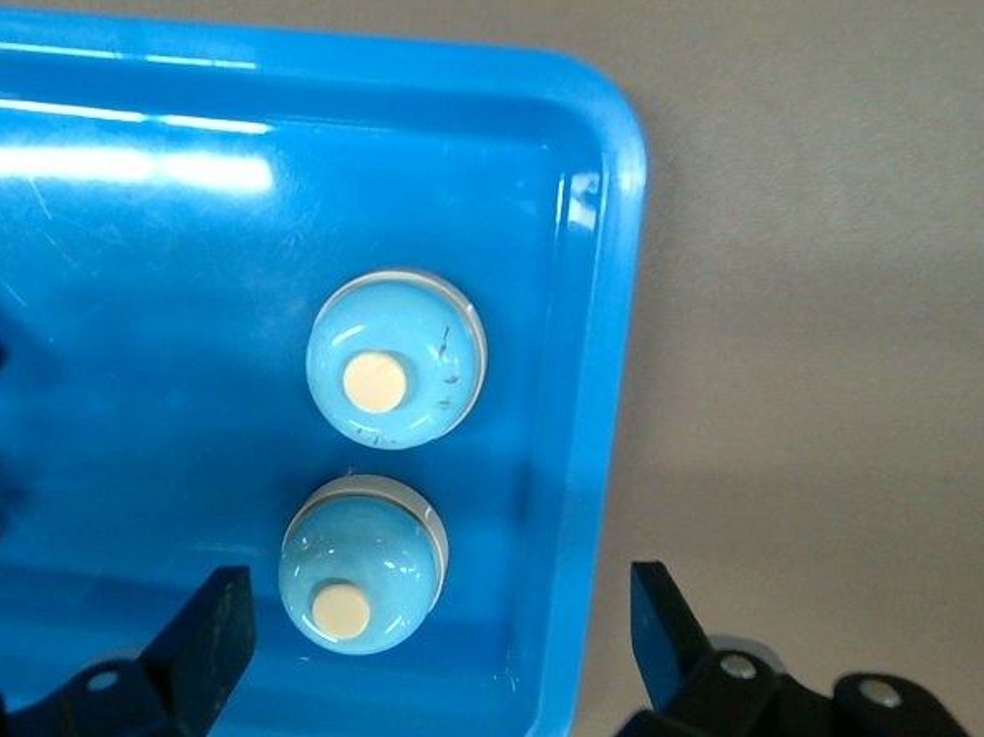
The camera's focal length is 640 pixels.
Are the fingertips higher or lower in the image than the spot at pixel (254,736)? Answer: higher
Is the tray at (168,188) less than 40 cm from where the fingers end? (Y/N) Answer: Y
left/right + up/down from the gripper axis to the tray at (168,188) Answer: left by 10.6 cm; up by 10.7 cm
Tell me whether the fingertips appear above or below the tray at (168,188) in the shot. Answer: below
